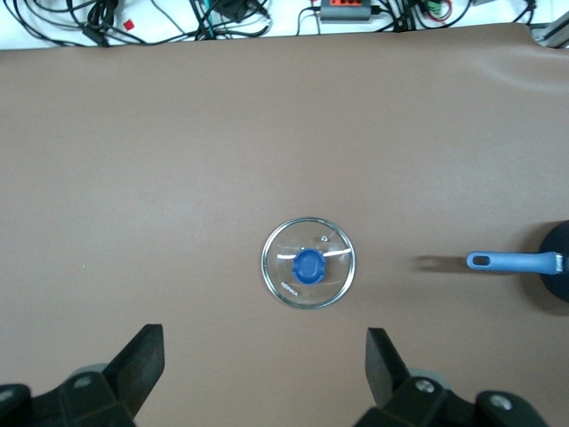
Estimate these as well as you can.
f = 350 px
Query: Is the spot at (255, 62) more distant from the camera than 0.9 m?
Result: no
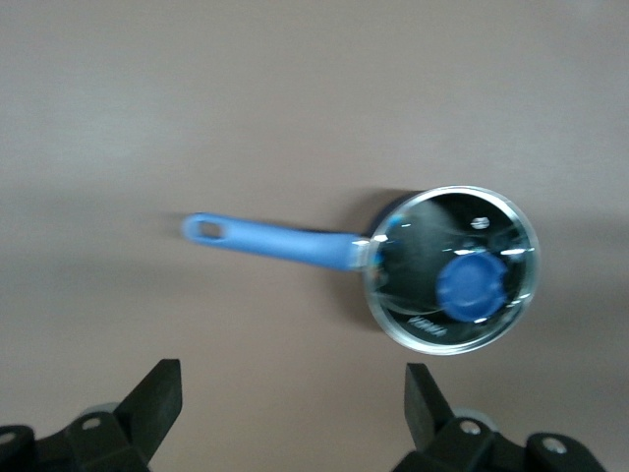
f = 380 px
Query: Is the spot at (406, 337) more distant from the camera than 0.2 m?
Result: yes
